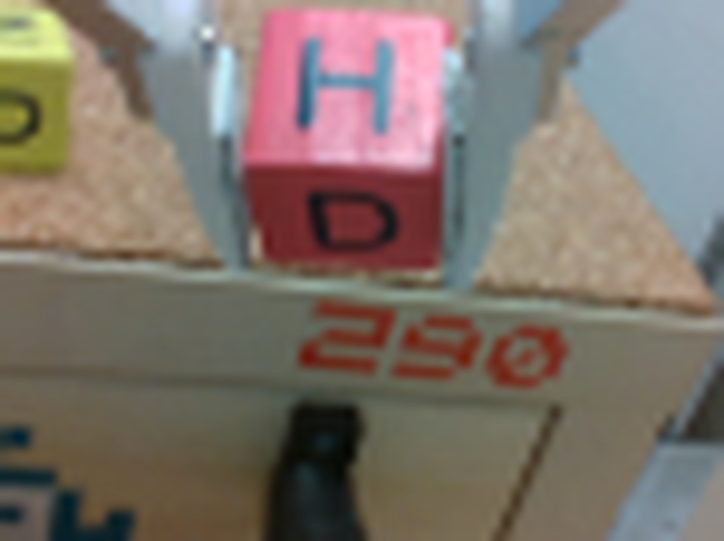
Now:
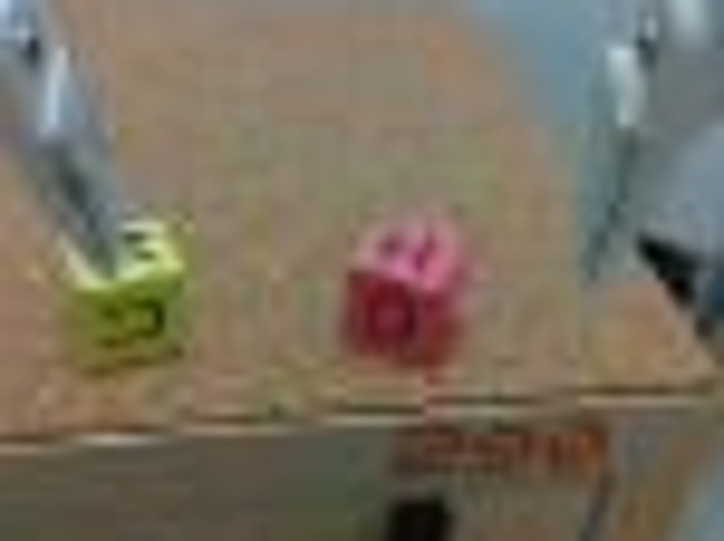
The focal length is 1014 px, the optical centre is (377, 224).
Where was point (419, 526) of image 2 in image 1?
[324, 432]
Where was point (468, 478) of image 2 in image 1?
[391, 381]
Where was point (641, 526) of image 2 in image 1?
[589, 479]
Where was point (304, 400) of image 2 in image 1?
[201, 250]
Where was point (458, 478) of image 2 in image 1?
[380, 379]
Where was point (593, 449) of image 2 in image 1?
[546, 367]
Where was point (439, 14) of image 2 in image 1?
out of view
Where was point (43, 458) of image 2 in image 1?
out of view
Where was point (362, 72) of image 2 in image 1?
out of view
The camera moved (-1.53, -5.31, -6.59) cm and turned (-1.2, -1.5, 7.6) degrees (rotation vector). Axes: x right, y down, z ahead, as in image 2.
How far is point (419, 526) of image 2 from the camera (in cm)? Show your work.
Match in image 1: (324, 432)
Lens distortion: small
Corrected for the turn = (324, 432) rotated by (1.2, 1.5, -7.6) degrees = (377, 413)
Parallax in y = 413 - 526 = -113 px
Pixels from centre = 413 - 224 = 189 px
Depth = (focal length · move down - pixels from centre · move ahead) / parallax = (1014 · (-5.31) - 189 · (-6.59)) / (-113) = (-5384.34 - (-1245.51)) / (-113) = -4138.83 / (-113) = 36.6 cm
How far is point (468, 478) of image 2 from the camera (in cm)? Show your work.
Match in image 1: (391, 381)
Lens distortion: small
Corrected for the turn = (391, 381) rotated by (1.2, 1.5, -7.6) degrees = (437, 355)
Parallax in y = 355 - 478 = -123 px
Pixels from centre = 355 - 224 = 131 px
Depth = (focal length · move down - pixels from centre · move ahead) / parallax = (1014 · (-5.31) - 131 · (-6.59)) / (-123) = (-5384.34 - (-863.29)) / (-123) = -4521.05 / (-123) = 36.8 cm
